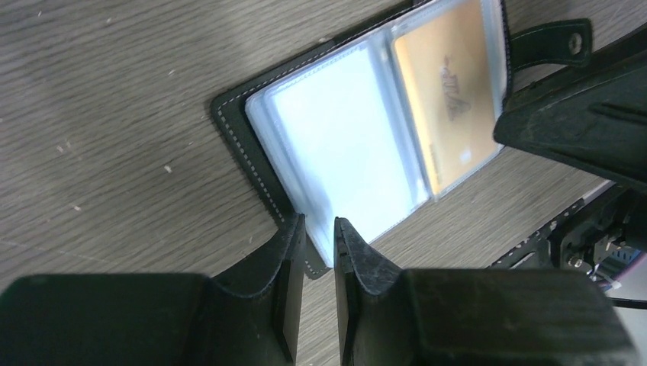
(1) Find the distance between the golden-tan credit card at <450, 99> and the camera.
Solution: About 0.167 metres.
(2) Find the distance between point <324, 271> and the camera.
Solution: About 0.175 metres.
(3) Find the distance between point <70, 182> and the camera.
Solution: About 0.117 metres.
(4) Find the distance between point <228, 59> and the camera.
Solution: About 0.127 metres.
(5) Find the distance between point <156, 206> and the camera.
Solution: About 0.133 metres.
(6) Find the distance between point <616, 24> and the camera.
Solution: About 0.222 metres.
